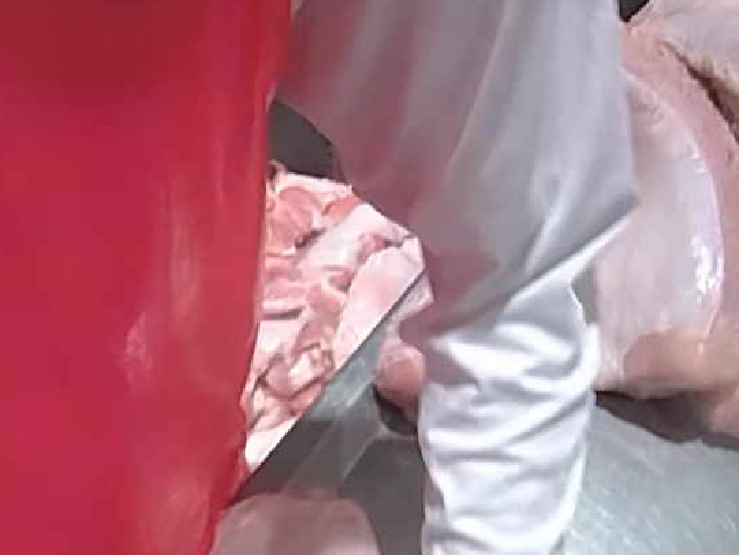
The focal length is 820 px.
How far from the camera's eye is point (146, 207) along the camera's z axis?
0.251 metres

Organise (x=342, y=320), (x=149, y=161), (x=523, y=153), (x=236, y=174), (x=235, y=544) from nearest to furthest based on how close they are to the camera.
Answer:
(x=149, y=161) → (x=236, y=174) → (x=523, y=153) → (x=235, y=544) → (x=342, y=320)

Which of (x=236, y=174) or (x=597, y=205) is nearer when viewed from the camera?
(x=236, y=174)

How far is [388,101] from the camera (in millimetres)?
322

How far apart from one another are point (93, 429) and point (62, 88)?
4.88 inches

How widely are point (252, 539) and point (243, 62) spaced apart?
0.320 m

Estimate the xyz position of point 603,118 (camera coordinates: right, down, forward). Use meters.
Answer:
(0.099, -0.067, 0.343)

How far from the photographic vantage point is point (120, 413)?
0.288 metres

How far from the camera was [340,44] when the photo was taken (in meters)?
0.317

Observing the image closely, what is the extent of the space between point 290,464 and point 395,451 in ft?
0.282

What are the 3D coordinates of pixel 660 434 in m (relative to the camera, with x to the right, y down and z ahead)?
(0.232, 0.125, 0.630)

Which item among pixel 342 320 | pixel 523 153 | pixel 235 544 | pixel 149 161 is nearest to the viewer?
pixel 149 161

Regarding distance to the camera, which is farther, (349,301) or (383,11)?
(349,301)

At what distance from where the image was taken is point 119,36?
21.6cm

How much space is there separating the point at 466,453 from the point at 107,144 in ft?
0.715

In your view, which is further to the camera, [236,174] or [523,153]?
[523,153]

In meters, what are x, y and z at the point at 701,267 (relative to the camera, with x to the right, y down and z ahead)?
(0.252, -0.007, 0.604)

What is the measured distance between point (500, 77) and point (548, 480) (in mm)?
185

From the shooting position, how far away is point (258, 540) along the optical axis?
0.487m

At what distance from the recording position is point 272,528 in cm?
49.2

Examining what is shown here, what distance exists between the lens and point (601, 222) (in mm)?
361

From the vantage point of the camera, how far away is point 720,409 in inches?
23.79

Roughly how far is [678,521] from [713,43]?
0.440 meters
